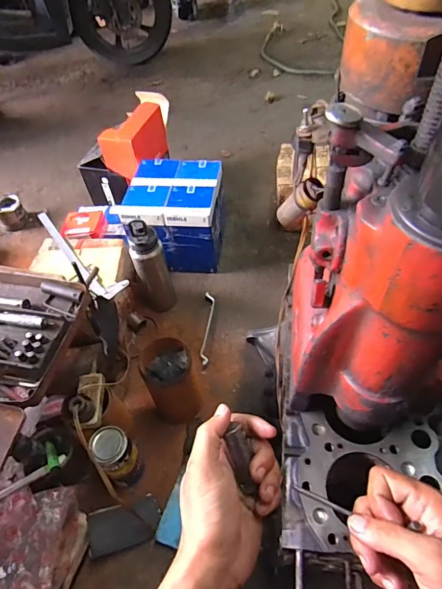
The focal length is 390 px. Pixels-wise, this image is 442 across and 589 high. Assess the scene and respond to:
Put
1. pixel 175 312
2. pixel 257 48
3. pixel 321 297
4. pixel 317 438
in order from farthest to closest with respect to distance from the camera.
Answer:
pixel 257 48 → pixel 175 312 → pixel 317 438 → pixel 321 297

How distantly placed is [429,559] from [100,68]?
237.7 cm

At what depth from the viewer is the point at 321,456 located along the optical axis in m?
0.522

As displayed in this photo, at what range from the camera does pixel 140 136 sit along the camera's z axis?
1.131m

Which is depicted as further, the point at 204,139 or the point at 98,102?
the point at 98,102

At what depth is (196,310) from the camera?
1.057 m

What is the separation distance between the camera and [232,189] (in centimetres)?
139.0

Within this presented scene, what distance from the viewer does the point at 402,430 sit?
540mm

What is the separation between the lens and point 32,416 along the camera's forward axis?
2.554 ft

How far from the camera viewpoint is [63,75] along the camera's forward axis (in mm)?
2078

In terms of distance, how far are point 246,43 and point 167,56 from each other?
1.445 feet

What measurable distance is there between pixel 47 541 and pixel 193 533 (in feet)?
1.601

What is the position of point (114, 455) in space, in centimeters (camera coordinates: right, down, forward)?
(-19.0, 28.9, 70.8)

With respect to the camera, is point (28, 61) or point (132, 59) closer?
point (132, 59)

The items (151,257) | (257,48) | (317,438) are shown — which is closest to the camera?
(317,438)

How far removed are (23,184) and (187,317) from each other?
91.0cm

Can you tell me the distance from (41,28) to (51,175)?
792 millimetres

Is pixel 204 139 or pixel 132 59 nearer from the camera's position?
pixel 204 139

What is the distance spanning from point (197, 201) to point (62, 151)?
2.952ft

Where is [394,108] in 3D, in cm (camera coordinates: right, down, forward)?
(15.9, -17.0, 36.1)

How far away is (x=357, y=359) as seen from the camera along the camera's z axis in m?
0.413

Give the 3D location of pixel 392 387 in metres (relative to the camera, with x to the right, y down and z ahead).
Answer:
(0.177, 0.096, 0.406)

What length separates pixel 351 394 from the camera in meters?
0.451
